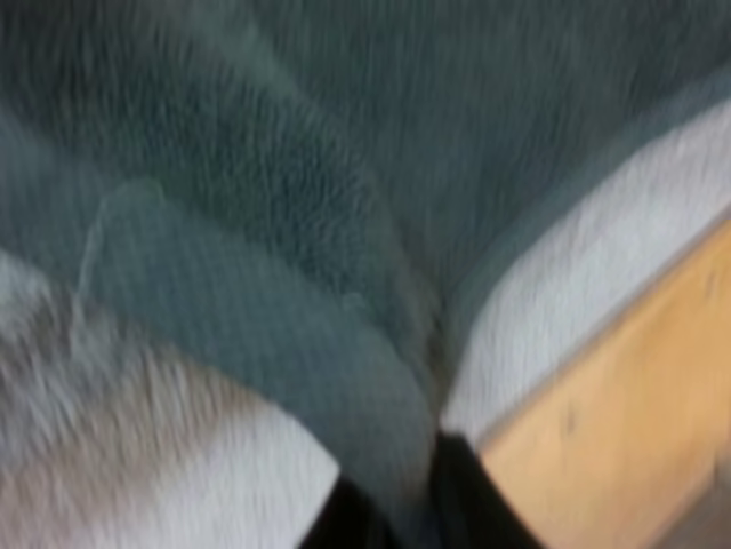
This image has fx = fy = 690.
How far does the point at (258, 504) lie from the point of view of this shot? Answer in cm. Looks like 16.8 centimetres.
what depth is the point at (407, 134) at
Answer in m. It's 0.119 metres away.
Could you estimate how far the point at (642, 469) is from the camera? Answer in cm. 24.9 centimetres.
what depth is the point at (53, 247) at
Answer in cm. About 9.4 centimetres.
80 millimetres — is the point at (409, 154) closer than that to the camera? no
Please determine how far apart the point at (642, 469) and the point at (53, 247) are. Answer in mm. Approximately 219 millimetres.
